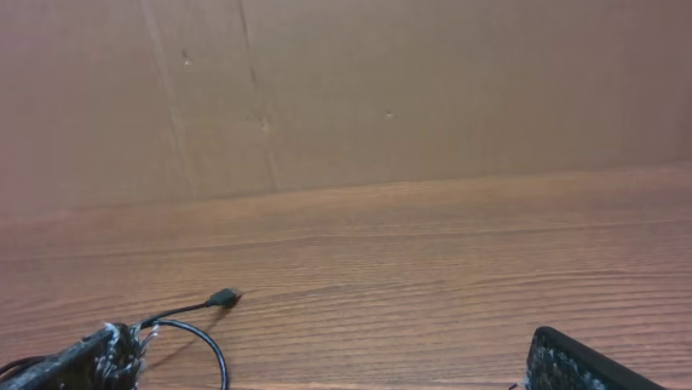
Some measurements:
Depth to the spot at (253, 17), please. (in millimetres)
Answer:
About 553 mm.
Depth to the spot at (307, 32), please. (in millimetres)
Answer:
About 557 mm.
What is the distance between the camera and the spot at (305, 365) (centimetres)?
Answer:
About 32.1 cm.
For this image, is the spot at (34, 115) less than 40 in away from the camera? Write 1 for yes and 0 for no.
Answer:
1
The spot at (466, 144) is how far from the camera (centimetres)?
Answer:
About 61.0 cm.
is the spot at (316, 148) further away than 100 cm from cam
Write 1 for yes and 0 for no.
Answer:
0
